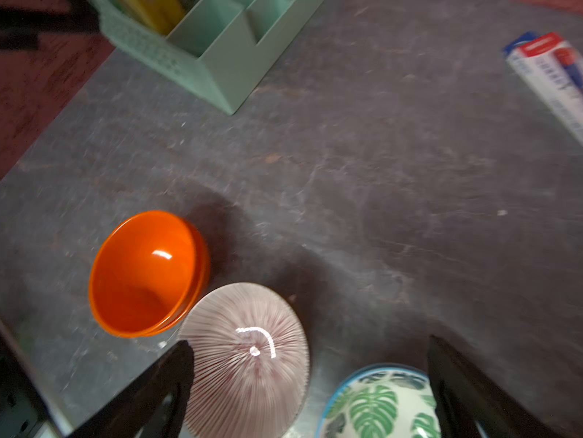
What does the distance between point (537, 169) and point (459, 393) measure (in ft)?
0.976

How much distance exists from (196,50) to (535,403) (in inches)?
20.14

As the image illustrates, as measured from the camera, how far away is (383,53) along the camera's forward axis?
0.334 m

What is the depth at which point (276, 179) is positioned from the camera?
31.8 centimetres

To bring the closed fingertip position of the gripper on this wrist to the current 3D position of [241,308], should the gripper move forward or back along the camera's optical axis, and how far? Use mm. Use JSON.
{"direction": "forward", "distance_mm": 142}

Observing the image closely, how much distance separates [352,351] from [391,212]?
5.68 inches

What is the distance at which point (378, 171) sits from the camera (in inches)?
11.42

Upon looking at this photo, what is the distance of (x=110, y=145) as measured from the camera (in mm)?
397

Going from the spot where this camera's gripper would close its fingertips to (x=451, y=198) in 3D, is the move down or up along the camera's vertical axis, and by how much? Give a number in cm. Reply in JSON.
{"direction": "up", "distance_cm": 7.1}

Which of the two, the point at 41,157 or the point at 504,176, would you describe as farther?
the point at 41,157

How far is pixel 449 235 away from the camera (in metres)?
0.254

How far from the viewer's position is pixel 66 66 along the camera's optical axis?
48.0 cm

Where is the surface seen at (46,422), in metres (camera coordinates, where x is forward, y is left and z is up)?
(0.298, 0.275, -0.214)

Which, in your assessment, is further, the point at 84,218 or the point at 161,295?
the point at 84,218

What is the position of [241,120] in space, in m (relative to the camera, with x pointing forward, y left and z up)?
(0.355, 0.071, 0.132)

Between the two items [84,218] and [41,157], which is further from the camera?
[41,157]

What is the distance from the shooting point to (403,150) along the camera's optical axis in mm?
290

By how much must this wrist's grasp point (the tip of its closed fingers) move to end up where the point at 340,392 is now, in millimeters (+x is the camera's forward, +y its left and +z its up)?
(82, -29, -68)

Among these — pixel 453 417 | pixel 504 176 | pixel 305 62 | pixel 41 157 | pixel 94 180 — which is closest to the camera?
pixel 453 417

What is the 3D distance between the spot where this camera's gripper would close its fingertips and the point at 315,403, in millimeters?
188

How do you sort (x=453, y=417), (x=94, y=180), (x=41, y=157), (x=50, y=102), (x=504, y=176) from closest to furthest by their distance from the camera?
(x=453, y=417), (x=504, y=176), (x=94, y=180), (x=41, y=157), (x=50, y=102)

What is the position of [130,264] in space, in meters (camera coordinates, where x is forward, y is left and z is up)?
(0.276, 0.173, -0.045)

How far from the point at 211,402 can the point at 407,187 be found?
27.8 centimetres

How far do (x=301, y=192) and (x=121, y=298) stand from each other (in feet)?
0.721

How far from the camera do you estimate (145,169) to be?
36.9 centimetres

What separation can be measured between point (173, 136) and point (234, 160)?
0.110m

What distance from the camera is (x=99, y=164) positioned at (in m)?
0.391
